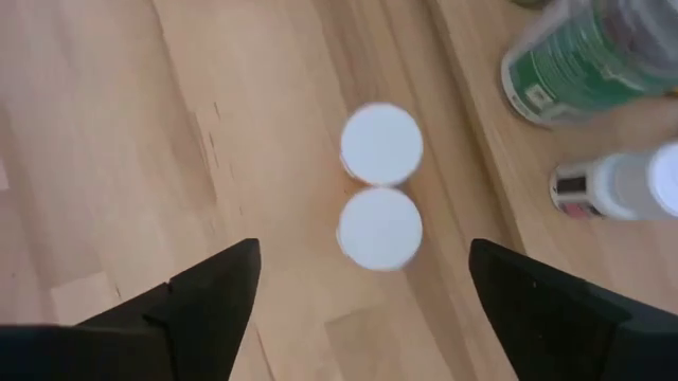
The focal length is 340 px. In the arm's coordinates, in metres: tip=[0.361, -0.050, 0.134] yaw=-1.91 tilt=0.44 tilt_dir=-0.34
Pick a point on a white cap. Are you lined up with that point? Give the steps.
White cap: pixel (379, 228)
Going straight down, the gripper lands at: (355, 239)
Gap right in the picture ≈ 0.013 m
Gap up in the picture ≈ 0.007 m
Picture right, in the arm's axes = (cos(yaw), sin(yaw)) = (cos(-1.91), sin(-1.91)) = (-0.333, -0.943)
Picture up, in the arm's axes = (-sin(yaw), cos(yaw)) = (0.943, -0.333)
Move = gap right * picture right + gap up * picture up = 0.013 * (-0.333, -0.943) + 0.007 * (0.943, -0.333) = (0.002, -0.015) m
Target = tip + move = (0.361, -0.050) + (0.002, -0.015) = (0.363, -0.065) m
Distance to move = sqrt(0.002^2 + (-0.015)^2) = 0.015 m
Lined up (within 0.02 m)? 0.015 < 0.02, so yes
